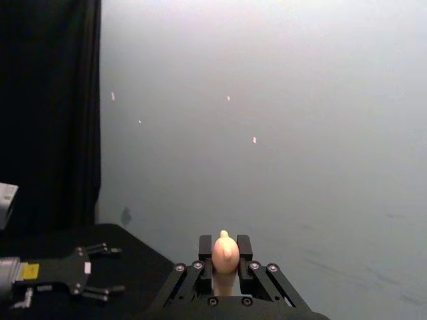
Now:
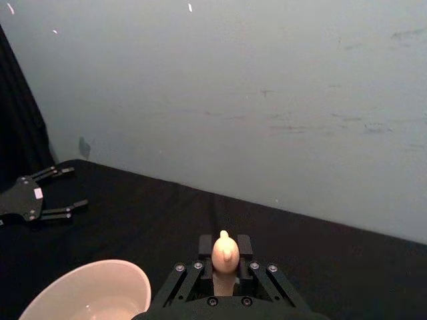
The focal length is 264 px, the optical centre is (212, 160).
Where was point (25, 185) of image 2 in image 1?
[79, 256]
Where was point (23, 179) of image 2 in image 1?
[79, 250]
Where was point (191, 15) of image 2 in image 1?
[254, 145]
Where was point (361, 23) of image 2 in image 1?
[403, 198]
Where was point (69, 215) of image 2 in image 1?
[105, 298]
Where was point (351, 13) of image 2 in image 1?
[394, 188]
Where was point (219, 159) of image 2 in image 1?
hidden
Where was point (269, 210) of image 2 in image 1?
out of view
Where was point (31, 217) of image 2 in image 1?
[76, 291]
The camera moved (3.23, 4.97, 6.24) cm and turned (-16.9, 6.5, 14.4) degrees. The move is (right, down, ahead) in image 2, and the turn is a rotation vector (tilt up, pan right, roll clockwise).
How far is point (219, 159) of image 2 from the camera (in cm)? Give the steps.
Same point in image 1: hidden, so can't triangulate
Depth ~ 53.3 cm
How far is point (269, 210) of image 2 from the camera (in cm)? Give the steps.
Same point in image 1: out of view, so can't triangulate
Depth ~ 48.5 cm
